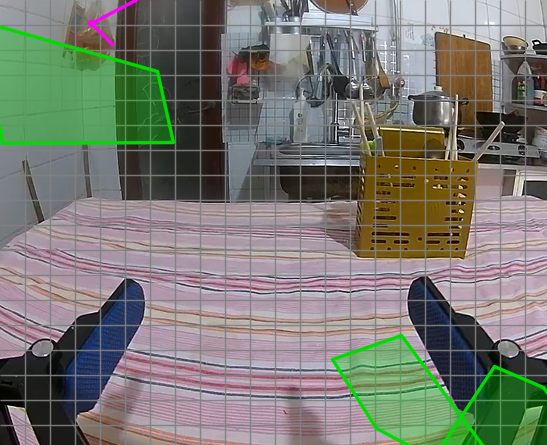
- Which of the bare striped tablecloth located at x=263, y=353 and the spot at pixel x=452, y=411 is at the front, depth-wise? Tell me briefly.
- Going with the spot at pixel x=452, y=411.
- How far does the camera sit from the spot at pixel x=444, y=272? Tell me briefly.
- Depth: 33.4 cm.
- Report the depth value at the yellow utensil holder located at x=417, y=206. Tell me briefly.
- Around 37.0 cm.
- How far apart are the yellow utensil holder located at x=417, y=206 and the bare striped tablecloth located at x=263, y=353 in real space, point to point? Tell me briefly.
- Close to 25.8 cm.
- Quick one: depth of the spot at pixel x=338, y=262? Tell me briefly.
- Maybe 38.2 cm.
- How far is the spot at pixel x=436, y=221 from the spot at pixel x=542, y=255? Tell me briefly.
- About 19.0 cm apart.
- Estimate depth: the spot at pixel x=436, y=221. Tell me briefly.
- The camera is 37.2 cm from the spot at pixel x=436, y=221.
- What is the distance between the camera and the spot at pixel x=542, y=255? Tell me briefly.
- Looks like 33.9 cm.
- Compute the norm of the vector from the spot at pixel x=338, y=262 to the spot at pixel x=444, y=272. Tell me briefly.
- The distance is about 13.0 cm.
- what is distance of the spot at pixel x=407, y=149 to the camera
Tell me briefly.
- Maybe 42.1 cm.
